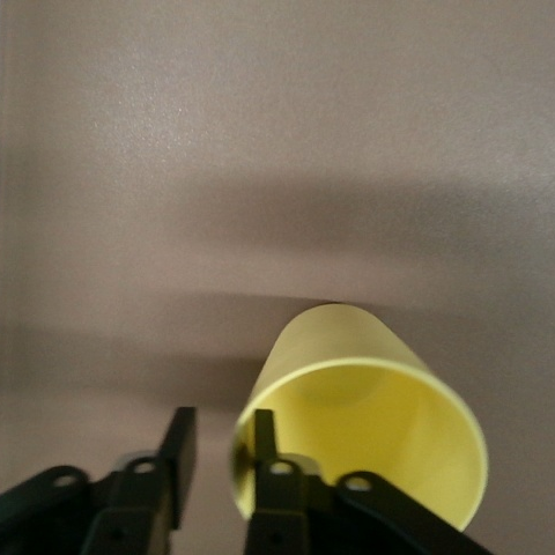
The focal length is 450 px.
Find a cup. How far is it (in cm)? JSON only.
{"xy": [354, 399], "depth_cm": 21.2}
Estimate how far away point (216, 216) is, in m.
0.199
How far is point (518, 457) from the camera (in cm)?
22.6
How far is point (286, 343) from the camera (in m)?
0.177
